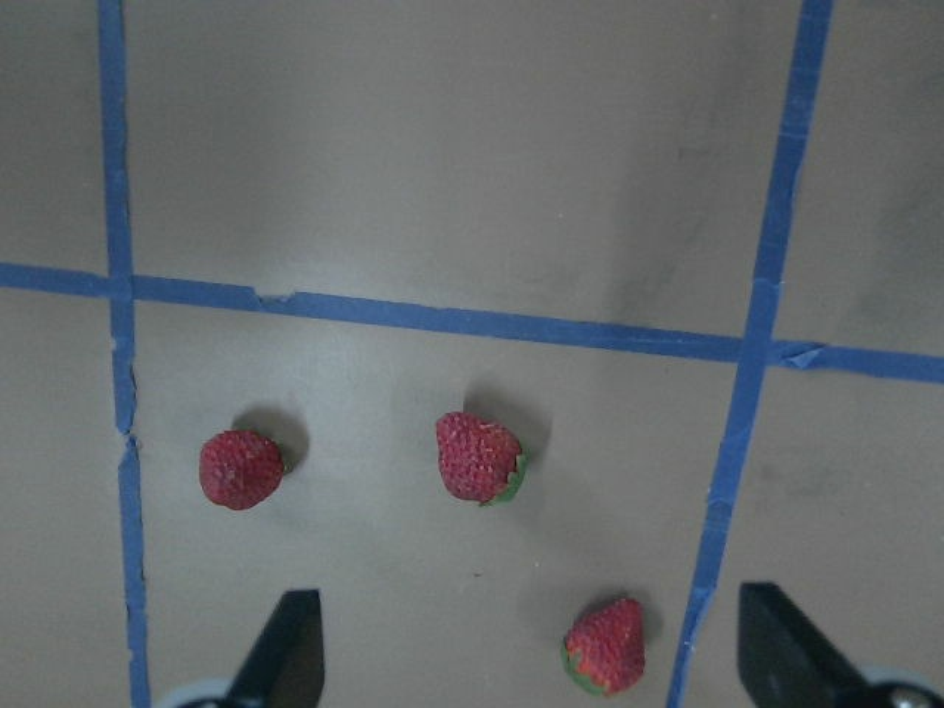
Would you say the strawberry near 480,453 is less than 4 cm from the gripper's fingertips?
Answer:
No.
